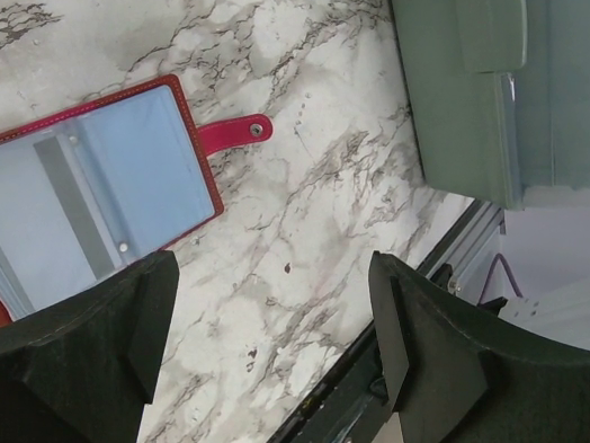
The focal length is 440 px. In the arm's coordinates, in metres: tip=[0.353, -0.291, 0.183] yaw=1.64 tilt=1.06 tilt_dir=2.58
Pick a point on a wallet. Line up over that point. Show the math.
Wallet: pixel (42, 207)
Spot straight below the gripper: (87, 222)
Gap right in the image ≈ -0.023 m
Gap up in the image ≈ 0.010 m
Image right, in the arm's axes = (cos(yaw), sin(yaw)) = (cos(1.64), sin(1.64)) = (-0.069, 0.998)
Image up, in the arm's axes = (-sin(yaw), cos(yaw)) = (-0.998, -0.069)
Move = gap right × image right + gap up × image up = -0.023 × (-0.069, 0.998) + 0.010 × (-0.998, -0.069) = (-0.008, -0.024) m
New position = tip + move = (0.353, -0.291) + (-0.008, -0.024) = (0.345, -0.315) m
Length of the move = √((-0.008)² + (-0.024)²) = 0.025 m
Already lined up (within 0.02 m)? 0.025 ≥ 0.02, so no
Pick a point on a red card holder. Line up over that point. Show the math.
Red card holder: pixel (212, 139)
Spot straight below the gripper: (87, 222)
Gap right in the image ≈ 0.092 m
Gap up in the image ≈ 0.051 m
Image right, in the arm's axes = (cos(yaw), sin(yaw)) = (cos(1.64), sin(1.64)) = (-0.069, 0.998)
Image up, in the arm's axes = (-sin(yaw), cos(yaw)) = (-0.998, -0.069)
Move = gap right × image right + gap up × image up = 0.092 × (-0.069, 0.998) + 0.051 × (-0.998, -0.069) = (-0.057, 0.088) m
New position = tip + move = (0.353, -0.291) + (-0.057, 0.088) = (0.296, -0.203) m
Length of the move = √((-0.057)² + 0.088²) = 0.105 m
Already lined up (within 0.02 m)? 0.105 ≥ 0.02, so no
